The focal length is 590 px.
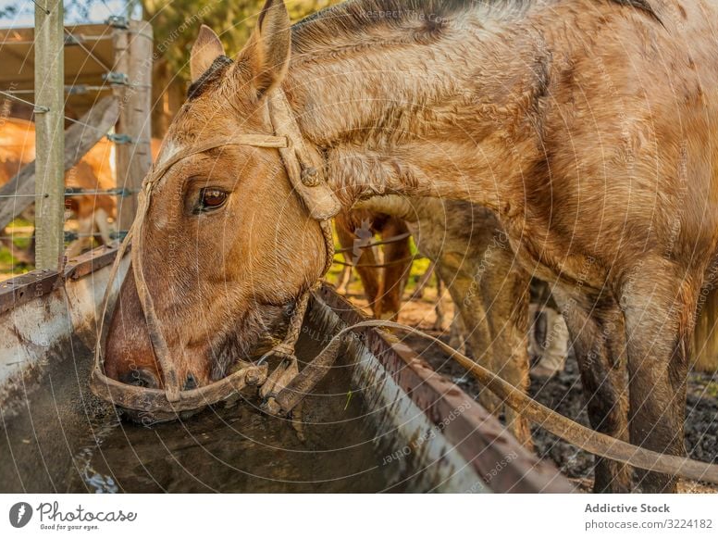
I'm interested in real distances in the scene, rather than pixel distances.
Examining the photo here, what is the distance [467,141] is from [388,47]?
0.34 metres

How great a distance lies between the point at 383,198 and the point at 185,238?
1.37 metres

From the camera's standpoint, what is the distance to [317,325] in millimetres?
2438

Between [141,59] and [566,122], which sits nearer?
[566,122]

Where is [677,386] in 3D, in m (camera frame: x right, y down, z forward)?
(0.91, 0.33, 1.68)

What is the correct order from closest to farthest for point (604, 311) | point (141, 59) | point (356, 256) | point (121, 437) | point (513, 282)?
1. point (121, 437)
2. point (604, 311)
3. point (513, 282)
4. point (141, 59)
5. point (356, 256)

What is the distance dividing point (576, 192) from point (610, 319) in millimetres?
626

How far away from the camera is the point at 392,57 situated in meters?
1.65

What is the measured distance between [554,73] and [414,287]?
14.8 feet

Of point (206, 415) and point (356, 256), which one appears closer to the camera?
point (206, 415)

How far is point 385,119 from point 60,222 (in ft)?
4.78

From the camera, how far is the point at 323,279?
6.07 feet

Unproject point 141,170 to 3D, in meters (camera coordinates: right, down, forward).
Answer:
(-1.27, -0.58, 3.47)

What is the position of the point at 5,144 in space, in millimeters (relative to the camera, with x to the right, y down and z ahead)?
(-3349, -1186, 5624)

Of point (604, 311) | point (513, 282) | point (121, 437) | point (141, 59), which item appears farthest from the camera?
point (141, 59)

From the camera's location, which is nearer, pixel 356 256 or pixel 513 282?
pixel 513 282

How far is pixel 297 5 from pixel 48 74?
1968mm

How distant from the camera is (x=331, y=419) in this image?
1669mm

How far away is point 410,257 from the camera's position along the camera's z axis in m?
3.51

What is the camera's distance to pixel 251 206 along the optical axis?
5.07ft

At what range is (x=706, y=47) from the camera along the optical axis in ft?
5.66

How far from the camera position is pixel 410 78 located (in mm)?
1644

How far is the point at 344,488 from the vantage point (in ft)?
4.50
